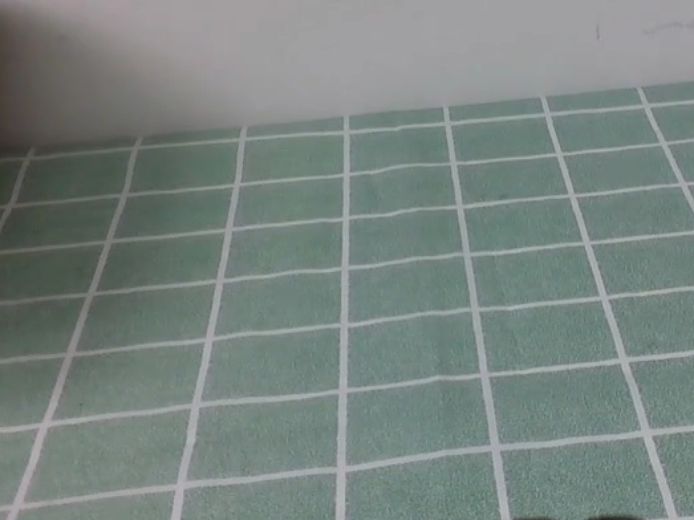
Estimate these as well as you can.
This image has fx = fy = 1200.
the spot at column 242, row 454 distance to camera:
39 centimeters
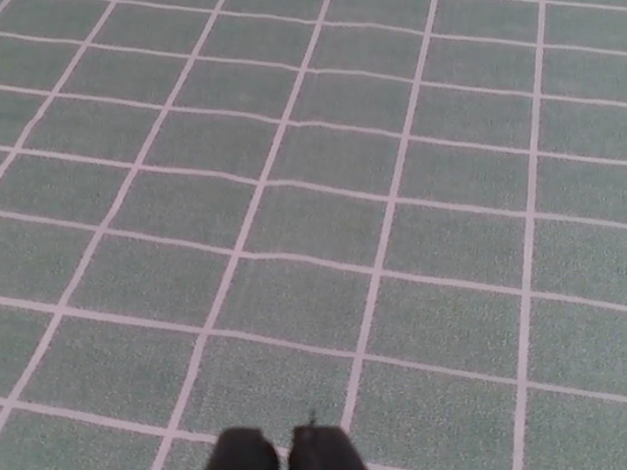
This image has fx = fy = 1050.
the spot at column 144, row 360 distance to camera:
30 centimeters
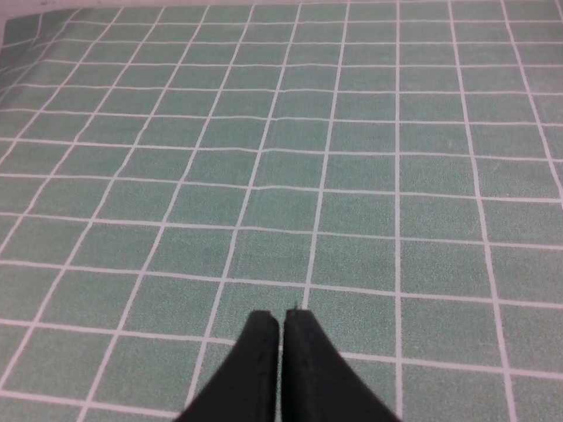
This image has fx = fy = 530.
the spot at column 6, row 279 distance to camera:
29 centimeters
